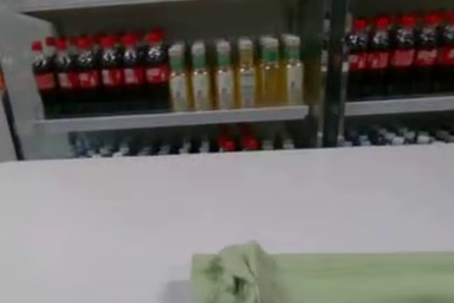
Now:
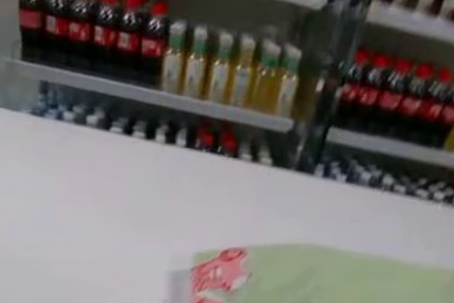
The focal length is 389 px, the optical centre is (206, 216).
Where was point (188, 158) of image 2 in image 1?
[193, 161]
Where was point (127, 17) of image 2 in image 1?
[128, 54]
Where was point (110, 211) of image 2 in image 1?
[123, 223]
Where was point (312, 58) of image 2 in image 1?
[313, 41]
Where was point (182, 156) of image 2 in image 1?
[191, 162]
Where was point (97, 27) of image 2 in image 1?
[104, 71]
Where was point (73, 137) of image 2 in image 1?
[87, 169]
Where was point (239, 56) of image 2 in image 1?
[239, 59]
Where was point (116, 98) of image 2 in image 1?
[137, 130]
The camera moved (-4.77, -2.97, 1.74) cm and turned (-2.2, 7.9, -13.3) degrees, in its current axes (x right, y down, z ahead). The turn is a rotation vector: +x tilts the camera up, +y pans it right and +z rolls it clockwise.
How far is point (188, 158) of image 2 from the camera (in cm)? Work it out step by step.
In image 1: (193, 161)
Lens distortion: small
With the camera's turn undone = (193, 161) rotated by (2.2, -7.9, 13.3) degrees = (154, 137)
Shift in x = 154 − 188 = -34 px
Pixels from centre = 154 − 206 = -52 px
Depth = (focal length × move right − pixels from centre × move ahead) ÷ shift = (389 × (-4.77) − (-52) × 1.74) ÷ (-34) = (-1855.53 − (-90.48)) ÷ (-34) = -1765.05 ÷ (-34) = 51.9 cm
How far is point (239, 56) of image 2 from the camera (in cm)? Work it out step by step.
In image 1: (239, 59)
Lens distortion: small
With the camera's turn undone = (239, 59) rotated by (2.2, -7.9, 13.3) degrees = (223, 49)
Shift in x = 223 − 239 = -16 px
Pixels from centre = 223 − 206 = 17 px
Depth = (focal length × move right − pixels from centre × move ahead) ÷ shift = (389 × (-4.77) − 17 × 1.74) ÷ (-16) = (-1855.53 − 29.58) ÷ (-16) = -1885.11 ÷ (-16) = 117.8 cm
